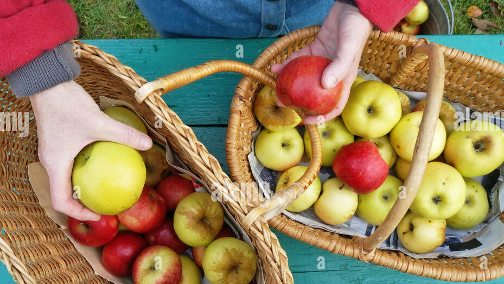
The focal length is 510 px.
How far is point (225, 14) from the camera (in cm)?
70.6
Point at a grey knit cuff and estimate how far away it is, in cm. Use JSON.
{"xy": [45, 71], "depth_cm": 52.4}
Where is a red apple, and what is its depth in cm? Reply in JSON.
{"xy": [307, 86], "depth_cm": 59.8}
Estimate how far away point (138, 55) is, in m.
0.787
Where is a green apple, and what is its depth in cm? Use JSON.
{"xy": [108, 177], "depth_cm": 57.9}
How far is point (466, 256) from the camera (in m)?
0.713
